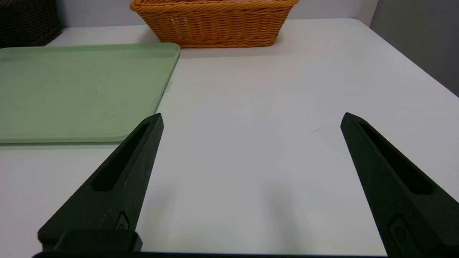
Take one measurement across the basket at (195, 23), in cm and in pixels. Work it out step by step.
Real size: about 24.2 cm
Edges: (146, 23), (283, 23)
Size in pixels = 283 - 146 = 137 px
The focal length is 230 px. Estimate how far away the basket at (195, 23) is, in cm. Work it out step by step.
Depth = focal length * real size / size in pixels = 230 * 24.2 / 137 = 40.6 cm
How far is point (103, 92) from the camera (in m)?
0.339
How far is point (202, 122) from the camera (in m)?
0.284
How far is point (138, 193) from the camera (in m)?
0.088
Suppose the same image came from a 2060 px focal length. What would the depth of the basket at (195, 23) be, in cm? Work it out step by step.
Depth = focal length * real size / size in pixels = 2060 * 24.2 / 137 = 363.9 cm
